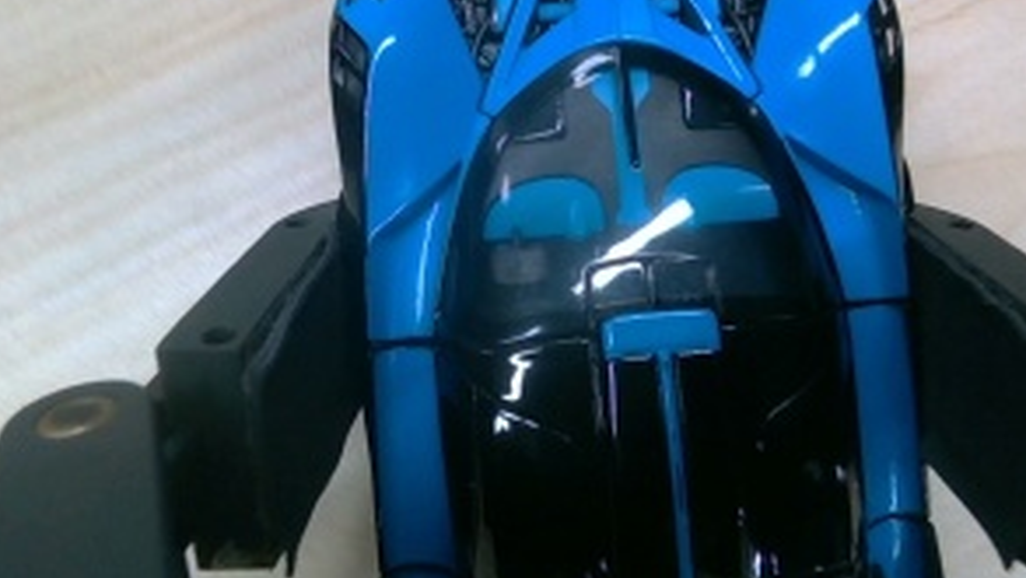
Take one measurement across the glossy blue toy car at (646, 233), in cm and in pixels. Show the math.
Physical size ≈ 5.7 cm
Opposite edges: (365, 254), (903, 215)
Size in the image = √((903 - 365)² + (254 - 215)²) = 539 px
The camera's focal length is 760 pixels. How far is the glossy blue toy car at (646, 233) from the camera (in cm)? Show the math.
Distance from the camera = focal length · physical size / size in the image = 760 · 5.7 / 539 = 8.0 cm
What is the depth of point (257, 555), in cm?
6.6
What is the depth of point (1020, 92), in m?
0.128
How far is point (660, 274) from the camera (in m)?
0.076
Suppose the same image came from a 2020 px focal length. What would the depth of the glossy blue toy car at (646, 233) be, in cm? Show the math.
Distance from the camera = focal length · physical size / size in the image = 2020 · 5.7 / 539 = 21.4 cm
